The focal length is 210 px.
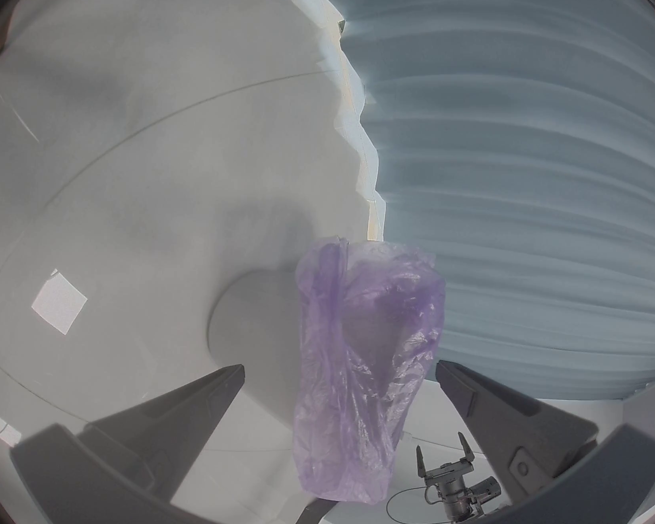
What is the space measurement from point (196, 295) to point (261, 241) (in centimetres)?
13.2

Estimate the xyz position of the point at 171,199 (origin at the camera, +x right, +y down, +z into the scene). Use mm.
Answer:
(-173, -69, 191)

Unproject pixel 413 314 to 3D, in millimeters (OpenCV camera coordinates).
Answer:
(53, 33, 120)

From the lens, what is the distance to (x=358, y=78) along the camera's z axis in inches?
16.54

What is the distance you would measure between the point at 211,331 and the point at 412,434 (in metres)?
2.065

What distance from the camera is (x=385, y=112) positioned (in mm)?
436

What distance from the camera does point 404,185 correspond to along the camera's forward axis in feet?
1.857

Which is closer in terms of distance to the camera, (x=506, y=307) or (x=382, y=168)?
(x=382, y=168)

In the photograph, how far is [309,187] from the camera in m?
0.422

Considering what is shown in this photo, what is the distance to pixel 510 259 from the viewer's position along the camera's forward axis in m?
0.559

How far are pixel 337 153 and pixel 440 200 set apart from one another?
14.68 inches

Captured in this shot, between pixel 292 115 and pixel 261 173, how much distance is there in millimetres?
146

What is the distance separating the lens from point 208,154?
220 millimetres

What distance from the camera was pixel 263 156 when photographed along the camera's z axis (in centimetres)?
30.0

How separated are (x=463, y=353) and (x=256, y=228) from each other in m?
1.388

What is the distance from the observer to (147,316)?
177 mm

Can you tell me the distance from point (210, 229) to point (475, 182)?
609mm

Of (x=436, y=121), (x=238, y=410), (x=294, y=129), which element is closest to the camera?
(x=238, y=410)

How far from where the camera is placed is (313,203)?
1.462 ft

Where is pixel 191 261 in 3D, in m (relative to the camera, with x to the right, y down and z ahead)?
(-0.165, -0.001, 0.225)

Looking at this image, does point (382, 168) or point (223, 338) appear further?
point (382, 168)

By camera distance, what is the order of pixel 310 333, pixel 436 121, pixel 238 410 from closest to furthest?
pixel 310 333 → pixel 238 410 → pixel 436 121

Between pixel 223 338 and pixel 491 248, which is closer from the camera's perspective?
pixel 223 338
